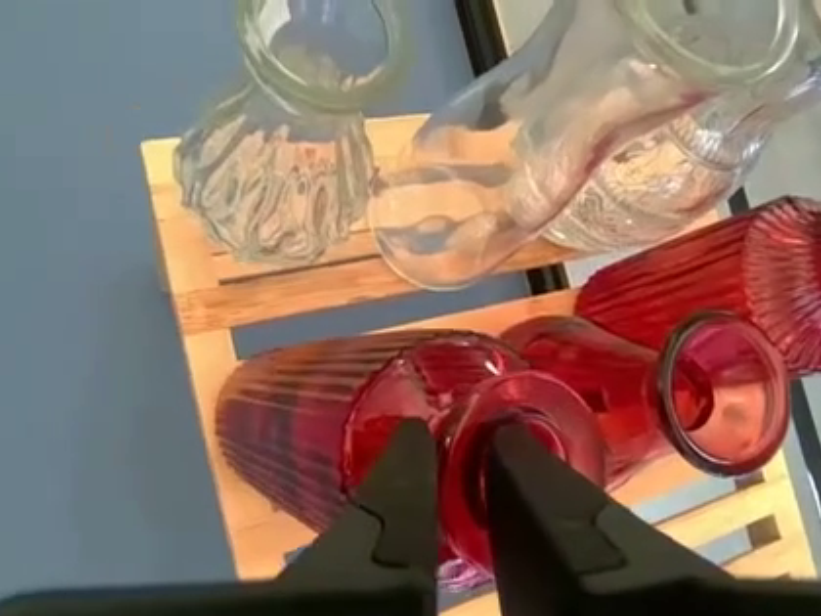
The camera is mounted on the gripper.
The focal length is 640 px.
Q: For the red vase at x=333, y=440, what's the left/right correction for the gripper in m? Use a full sentence.
A: The off-center distance of the red vase at x=333, y=440 from the gripper centerline is 0.021 meters to the left.
Q: How much more forward travel do the fingers need to be level with the red vase at x=333, y=440 in m? Use a full sentence.
A: The approach depth from the fingertips to the red vase at x=333, y=440 is about 0.014 meters.
